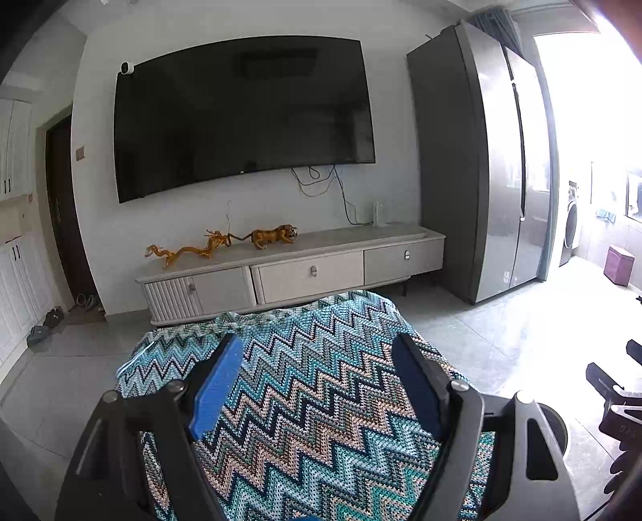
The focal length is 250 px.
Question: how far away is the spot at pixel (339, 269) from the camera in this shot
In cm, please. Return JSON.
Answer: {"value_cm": 131}

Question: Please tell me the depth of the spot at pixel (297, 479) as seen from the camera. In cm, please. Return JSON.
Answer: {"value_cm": 21}

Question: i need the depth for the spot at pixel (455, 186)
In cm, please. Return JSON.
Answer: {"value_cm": 125}

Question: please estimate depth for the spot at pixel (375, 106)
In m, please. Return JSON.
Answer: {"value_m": 1.31}

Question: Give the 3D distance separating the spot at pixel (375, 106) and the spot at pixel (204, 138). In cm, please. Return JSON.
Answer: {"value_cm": 107}

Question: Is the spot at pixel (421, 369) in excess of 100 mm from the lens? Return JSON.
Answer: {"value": false}

